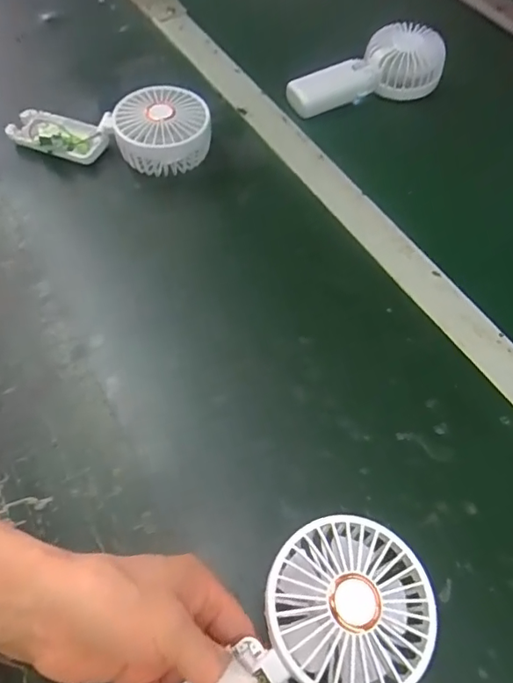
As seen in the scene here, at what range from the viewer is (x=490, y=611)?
11.89 inches

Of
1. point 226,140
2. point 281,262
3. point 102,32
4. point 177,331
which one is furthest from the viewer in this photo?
point 102,32

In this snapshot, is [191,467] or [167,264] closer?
[191,467]

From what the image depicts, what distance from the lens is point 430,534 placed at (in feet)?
1.057

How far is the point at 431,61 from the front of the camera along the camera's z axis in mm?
554

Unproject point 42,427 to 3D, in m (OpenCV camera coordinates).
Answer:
(-0.146, 0.058, 0.344)

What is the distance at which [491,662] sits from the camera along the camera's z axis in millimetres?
288

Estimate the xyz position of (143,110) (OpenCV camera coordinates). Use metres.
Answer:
(-0.102, -0.209, 0.455)

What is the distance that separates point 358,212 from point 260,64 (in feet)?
2.382

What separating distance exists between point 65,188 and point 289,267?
0.223 m

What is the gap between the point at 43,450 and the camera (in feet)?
1.101

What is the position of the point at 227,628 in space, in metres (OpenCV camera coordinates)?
(-0.015, 0.150, 0.264)

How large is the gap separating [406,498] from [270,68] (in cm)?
95.7

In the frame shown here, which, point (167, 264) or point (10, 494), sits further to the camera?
point (167, 264)

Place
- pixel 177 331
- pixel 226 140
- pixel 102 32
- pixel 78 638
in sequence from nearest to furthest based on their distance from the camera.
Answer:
pixel 78 638, pixel 177 331, pixel 226 140, pixel 102 32

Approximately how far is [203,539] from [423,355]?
20.8 cm

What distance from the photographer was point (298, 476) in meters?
0.332

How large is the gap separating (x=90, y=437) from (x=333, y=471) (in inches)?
6.50

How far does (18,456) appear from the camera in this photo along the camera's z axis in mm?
333

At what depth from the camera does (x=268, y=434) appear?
345 millimetres

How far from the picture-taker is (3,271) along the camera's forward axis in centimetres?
41.7

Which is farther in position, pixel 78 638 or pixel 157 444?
pixel 157 444

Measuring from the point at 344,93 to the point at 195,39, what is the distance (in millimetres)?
192
